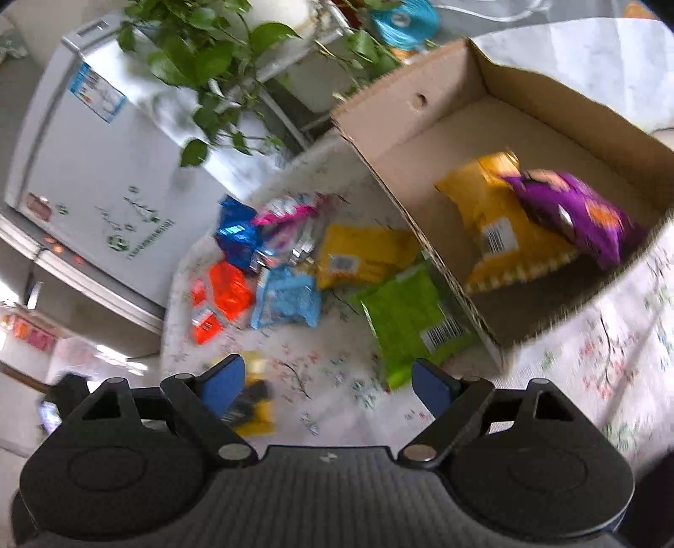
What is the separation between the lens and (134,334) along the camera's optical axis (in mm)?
889

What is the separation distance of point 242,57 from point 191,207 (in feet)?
0.978

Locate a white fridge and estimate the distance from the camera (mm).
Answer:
[97,169], 431 mm

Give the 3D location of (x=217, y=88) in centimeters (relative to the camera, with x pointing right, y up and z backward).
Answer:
(-18.7, 33.5, -42.7)

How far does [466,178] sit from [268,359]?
0.235m

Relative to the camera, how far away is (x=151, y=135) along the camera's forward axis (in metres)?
0.395

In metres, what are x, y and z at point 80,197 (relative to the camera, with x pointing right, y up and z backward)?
(-0.518, 0.188, -0.482)

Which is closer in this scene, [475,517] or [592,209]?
[475,517]

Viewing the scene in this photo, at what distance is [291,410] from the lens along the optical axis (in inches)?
9.97

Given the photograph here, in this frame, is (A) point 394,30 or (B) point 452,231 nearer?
(B) point 452,231

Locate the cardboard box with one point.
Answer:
(426,253)

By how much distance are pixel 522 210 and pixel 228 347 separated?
0.312 m

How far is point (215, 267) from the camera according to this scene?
1.260 feet

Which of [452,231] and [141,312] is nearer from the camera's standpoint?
[452,231]

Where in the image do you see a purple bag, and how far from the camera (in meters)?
(577,215), 0.118 meters

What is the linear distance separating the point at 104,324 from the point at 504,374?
1113 mm

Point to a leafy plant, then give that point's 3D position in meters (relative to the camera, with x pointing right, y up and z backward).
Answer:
[202,55], at (-0.158, 0.292, -0.291)

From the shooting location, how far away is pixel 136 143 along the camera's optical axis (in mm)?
402

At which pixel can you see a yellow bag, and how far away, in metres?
(501,236), 0.156 metres

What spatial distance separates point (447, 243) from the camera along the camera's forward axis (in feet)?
0.787

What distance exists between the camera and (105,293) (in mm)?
740

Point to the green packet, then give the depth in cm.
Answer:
(409,321), 21.8 cm

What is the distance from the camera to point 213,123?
395 mm
